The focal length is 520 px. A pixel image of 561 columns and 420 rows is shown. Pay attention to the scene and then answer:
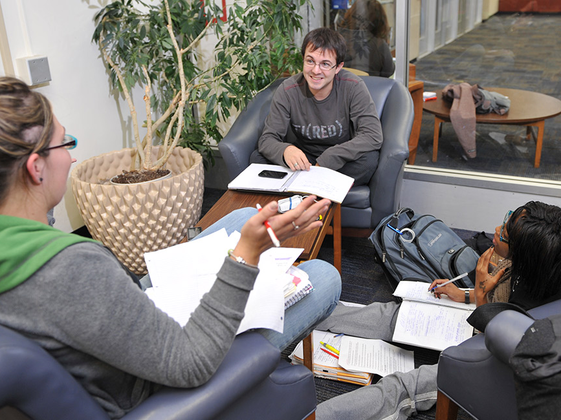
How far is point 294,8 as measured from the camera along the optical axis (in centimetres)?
306

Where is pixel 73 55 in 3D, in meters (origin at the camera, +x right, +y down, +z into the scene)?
(-1.16, -0.87, 2.89)

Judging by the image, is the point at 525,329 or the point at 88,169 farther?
the point at 88,169

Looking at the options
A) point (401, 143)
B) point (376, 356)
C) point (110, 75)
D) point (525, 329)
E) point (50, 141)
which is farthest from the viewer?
point (110, 75)

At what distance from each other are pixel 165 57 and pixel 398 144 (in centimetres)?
163

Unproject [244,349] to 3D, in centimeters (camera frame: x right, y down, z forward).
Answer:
(-8, 32, 117)

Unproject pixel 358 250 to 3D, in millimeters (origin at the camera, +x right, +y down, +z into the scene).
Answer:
(442, 231, 2964)

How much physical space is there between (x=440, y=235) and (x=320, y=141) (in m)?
0.83

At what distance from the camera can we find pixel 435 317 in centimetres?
211

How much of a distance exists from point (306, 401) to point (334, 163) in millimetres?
1472

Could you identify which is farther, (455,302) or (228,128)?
(228,128)

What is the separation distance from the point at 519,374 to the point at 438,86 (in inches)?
97.0

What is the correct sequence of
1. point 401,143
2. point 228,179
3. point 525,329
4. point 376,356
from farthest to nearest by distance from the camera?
point 228,179, point 401,143, point 376,356, point 525,329

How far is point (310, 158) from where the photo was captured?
294 cm

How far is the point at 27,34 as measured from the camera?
2.60m

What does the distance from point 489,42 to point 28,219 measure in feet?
9.19

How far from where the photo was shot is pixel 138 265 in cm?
276

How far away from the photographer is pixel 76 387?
966 millimetres

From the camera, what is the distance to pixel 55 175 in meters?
1.04

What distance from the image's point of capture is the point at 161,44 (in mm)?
2991

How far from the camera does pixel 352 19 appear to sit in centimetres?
327

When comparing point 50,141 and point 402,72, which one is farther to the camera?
point 402,72

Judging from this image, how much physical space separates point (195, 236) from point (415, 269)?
116 centimetres
